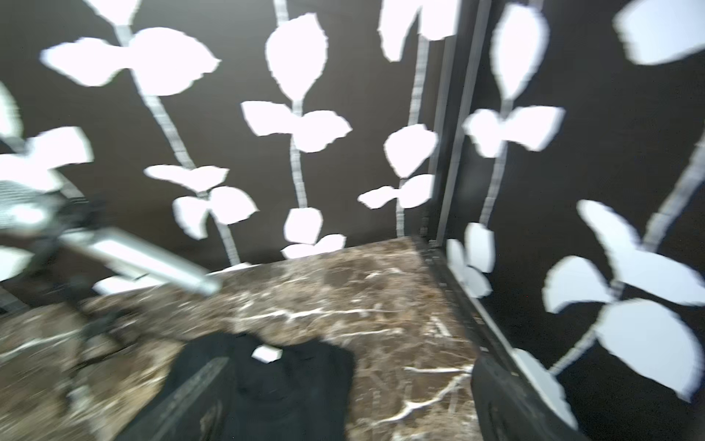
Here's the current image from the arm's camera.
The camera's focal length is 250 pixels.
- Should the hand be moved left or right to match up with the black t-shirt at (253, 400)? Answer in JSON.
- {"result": "left"}
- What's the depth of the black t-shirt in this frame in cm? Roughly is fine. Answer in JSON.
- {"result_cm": 34}
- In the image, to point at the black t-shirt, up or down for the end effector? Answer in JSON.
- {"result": "down"}
